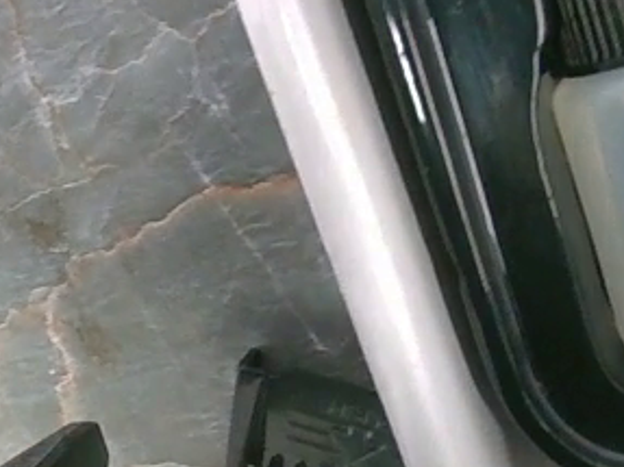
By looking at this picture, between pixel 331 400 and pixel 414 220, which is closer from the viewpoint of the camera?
pixel 414 220

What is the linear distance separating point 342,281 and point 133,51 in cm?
8.3

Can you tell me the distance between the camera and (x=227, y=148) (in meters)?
0.152

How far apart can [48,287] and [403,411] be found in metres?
0.109

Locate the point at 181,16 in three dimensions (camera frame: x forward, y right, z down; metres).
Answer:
(0.147, -0.022, -0.036)

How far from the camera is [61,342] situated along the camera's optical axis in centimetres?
17.7

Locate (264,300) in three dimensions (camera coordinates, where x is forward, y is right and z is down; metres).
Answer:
(0.158, -0.009, 0.013)

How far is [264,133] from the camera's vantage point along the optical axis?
0.487 ft

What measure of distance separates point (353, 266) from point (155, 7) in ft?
0.271

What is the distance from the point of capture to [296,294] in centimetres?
15.6

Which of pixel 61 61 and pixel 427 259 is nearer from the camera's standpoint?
pixel 427 259

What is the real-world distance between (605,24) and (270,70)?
30 mm

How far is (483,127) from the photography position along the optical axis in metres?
0.081

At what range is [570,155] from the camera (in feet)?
0.264

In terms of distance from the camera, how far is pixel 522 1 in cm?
7.7

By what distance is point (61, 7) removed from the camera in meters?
0.154

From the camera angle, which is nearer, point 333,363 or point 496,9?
point 496,9

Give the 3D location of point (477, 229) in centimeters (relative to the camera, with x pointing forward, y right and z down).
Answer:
(8.1, 1.6, 0.0)

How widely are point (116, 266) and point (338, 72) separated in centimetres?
10.0

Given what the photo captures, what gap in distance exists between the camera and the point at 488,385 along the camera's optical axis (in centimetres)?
8.5
